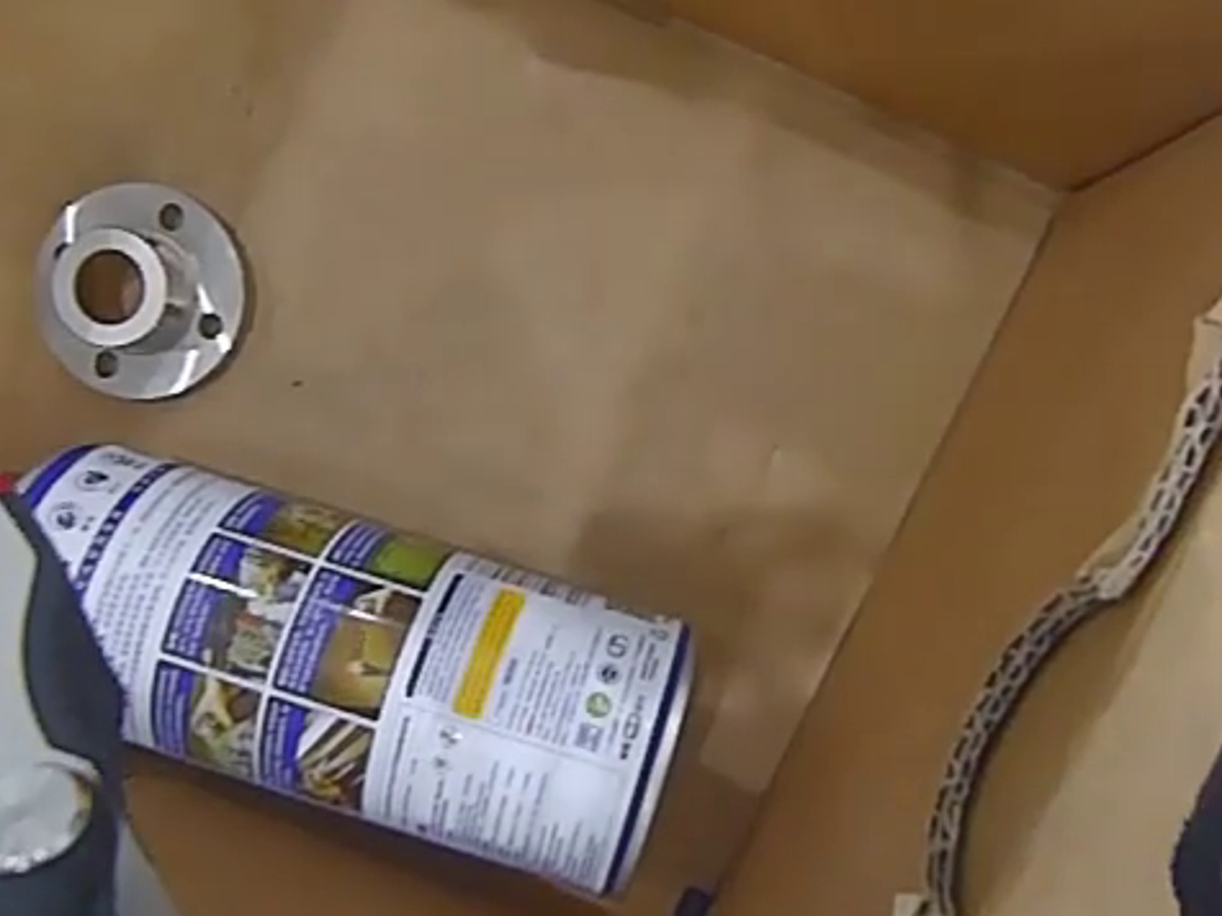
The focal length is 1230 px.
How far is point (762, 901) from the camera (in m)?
0.270
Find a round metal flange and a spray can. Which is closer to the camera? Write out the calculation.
Round metal flange: at (142, 284), depth ≈ 31.5 cm
Spray can: at (428, 688), depth ≈ 25.7 cm
Comparison: 25.7 < 31.5
Answer: spray can
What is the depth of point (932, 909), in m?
0.170
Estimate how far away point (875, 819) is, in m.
0.214
